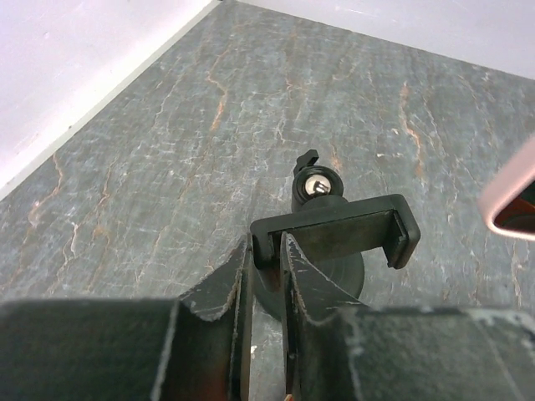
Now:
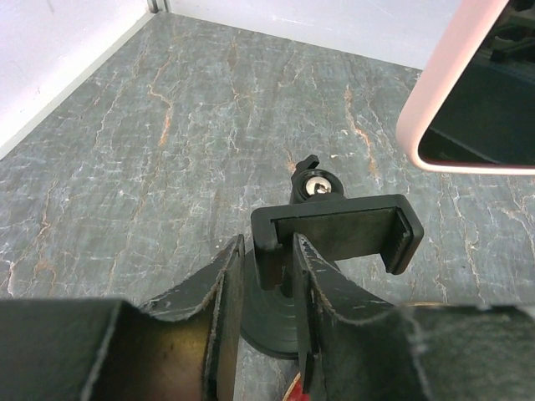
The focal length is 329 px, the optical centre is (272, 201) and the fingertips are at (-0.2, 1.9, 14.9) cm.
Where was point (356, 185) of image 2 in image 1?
[399, 188]
